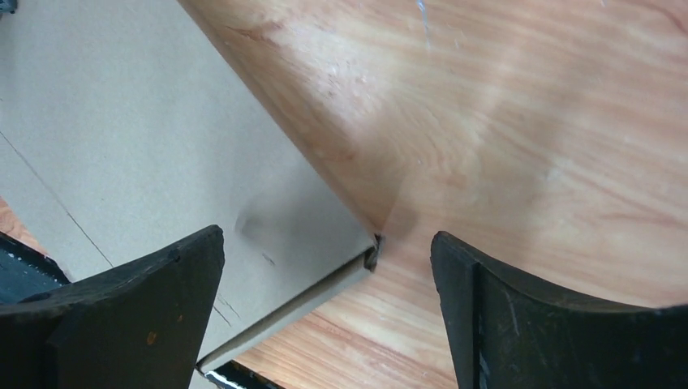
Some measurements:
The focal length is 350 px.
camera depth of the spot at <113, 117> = 166 millimeters
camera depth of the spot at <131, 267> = 98 millimeters
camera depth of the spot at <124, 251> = 185 millimeters
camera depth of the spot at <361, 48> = 149 millimeters
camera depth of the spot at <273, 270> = 161 millimeters
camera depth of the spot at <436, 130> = 150 millimeters
